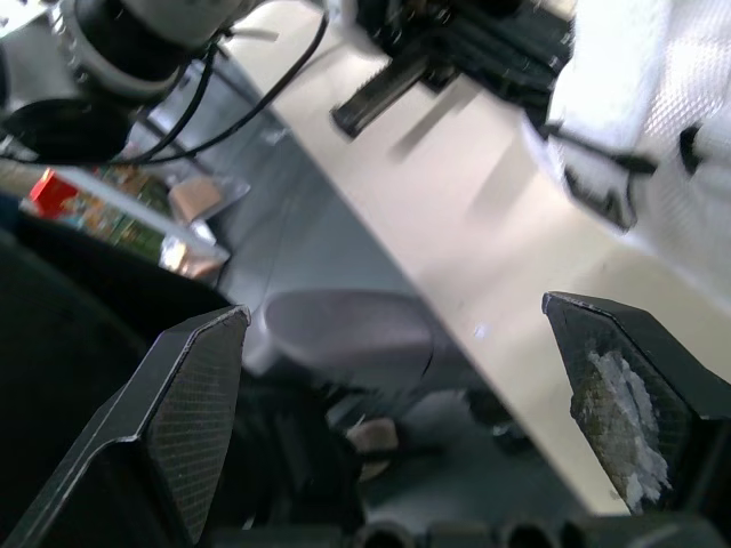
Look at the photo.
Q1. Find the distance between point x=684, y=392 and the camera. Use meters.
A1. 0.060 meters

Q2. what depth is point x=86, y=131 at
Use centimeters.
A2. 25.7 centimeters

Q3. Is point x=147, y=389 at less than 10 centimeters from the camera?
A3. yes

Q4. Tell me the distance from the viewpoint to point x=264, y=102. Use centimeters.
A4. 29.3 centimeters

